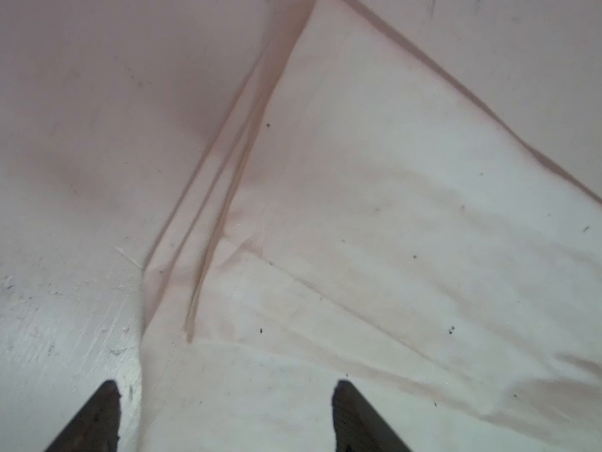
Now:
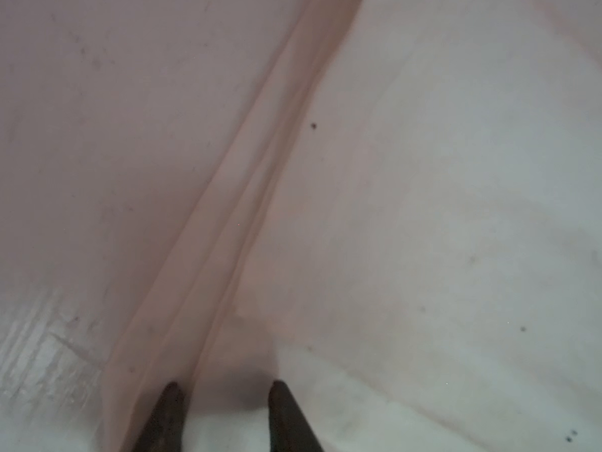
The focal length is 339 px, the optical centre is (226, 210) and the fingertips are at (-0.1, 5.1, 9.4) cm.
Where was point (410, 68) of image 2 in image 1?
[327, 88]
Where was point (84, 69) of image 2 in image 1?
[133, 88]
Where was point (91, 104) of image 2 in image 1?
[137, 108]
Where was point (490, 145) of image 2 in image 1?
[383, 135]
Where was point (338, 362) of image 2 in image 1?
[288, 272]
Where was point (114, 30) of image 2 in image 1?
[150, 65]
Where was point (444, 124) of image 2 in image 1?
[352, 123]
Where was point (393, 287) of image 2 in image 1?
[324, 226]
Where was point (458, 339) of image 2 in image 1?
[368, 261]
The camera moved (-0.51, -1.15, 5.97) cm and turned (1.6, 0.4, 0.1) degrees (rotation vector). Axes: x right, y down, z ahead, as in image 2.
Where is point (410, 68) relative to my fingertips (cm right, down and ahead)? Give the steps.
Match in image 1: (327, 88)
Lens distortion: small
With the camera's turn undone = (327, 88) rotated by (-1.6, -0.4, -0.1) degrees = (323, 99)
Parallax in x = 323 - 410 = -87 px
Pixels from centre = 323 - 226 = 97 px
Depth = (focal length × move right - pixels from centre × move ahead) / parallax = (339 × (-0.51) - 97 × 5.97) / (-87) = (-172.89 - 579.09) / (-87) = -751.98 / (-87) = 8.6 cm
Right of the camera ≈ 4.7 cm
Down from the camera ≈ -3.4 cm
From the fingertips = (right, down, depth) - fingertips = (4.7, -3.4, 8.6) - (-0.1, 5.1, 9.4) = (4.8, -8.5, -0.8) cm
Would closing now pinch that exact spot? no
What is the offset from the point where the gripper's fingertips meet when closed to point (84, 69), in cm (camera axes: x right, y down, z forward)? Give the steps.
Match in image 1: (133, 88)
Lens distortion: small
With the camera's turn undone = (133, 88) rotated by (-1.6, -0.4, -0.1) degrees = (131, 99)
Parallax in x = 131 - 84 = 47 px
Pixels from centre = 131 - 226 = -95 px
Depth = (focal length × move right - pixels from centre × move ahead) / parallax = (339 × (-0.51) - (-95) × 5.97) / 47 = (-172.89 - (-567.15)) / 47 = 394.26 / 47 = 8.4 cm
Right of the camera ≈ -3.5 cm
Down from the camera ≈ -3.3 cm
From the fingertips = (right, down, depth) - fingertips = (-3.5, -3.3, 8.4) - (-0.1, 5.1, 9.4) = (-3.4, -8.4, -1.0) cm
Would closing now pinch that exact spot? no
